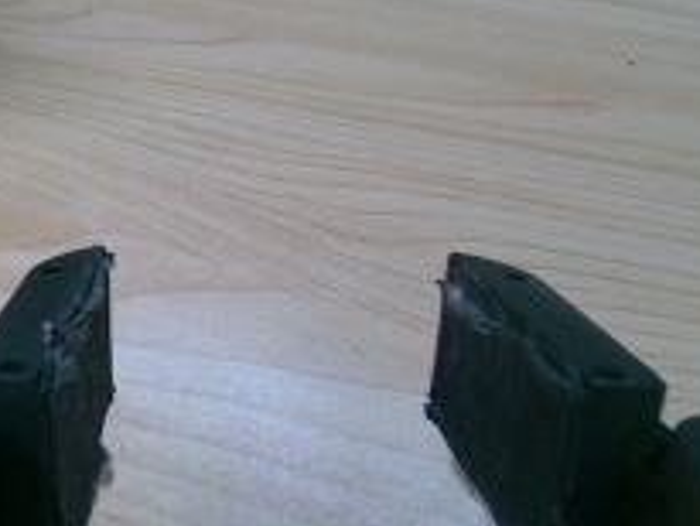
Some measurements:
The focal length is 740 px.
- Pick the farther one: pixel 66,29 or pixel 476,175.
- Pixel 66,29
- Check the photo: how much farther is pixel 90,134 than pixel 18,315 in m?
- Roughly 0.143 meters
- depth from camera for pixel 250,356
[m]
- Roughly 0.170 meters
- Does pixel 264,408 appear closer to the camera than pixel 571,52 in this picture?
- Yes
- how far away is pixel 250,356 from pixel 571,52
[m]
- Roughly 0.145 meters
- How far apart, point to point, are pixel 476,175 and pixel 18,315 in m?
- Roughly 0.150 meters
